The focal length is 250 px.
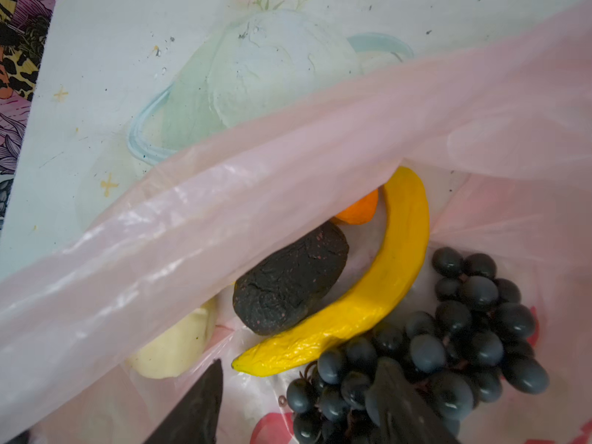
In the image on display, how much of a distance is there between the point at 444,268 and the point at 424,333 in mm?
45

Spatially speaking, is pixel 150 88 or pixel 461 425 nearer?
pixel 461 425

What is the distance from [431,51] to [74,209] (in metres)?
0.370

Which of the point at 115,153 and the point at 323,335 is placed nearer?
the point at 323,335

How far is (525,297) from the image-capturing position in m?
0.157

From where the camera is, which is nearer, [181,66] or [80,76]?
[181,66]

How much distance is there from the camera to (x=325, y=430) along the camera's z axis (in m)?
0.148

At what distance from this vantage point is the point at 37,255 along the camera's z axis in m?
0.284

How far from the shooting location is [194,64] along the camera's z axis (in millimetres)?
256

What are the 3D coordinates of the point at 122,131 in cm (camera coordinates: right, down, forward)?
(-18.4, -8.9, 27.2)

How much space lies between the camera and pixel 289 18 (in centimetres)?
23.3

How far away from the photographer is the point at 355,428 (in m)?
0.136

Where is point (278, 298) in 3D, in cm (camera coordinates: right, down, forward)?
(-1.0, 4.4, 15.0)

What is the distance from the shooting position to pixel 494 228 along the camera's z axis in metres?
0.168

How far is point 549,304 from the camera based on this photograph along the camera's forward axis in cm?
15.4

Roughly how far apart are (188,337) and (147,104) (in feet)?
0.743

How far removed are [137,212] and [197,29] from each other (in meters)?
0.267

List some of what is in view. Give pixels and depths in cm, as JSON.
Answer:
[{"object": "black fruit", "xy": [290, 281], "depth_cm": 15.2}]
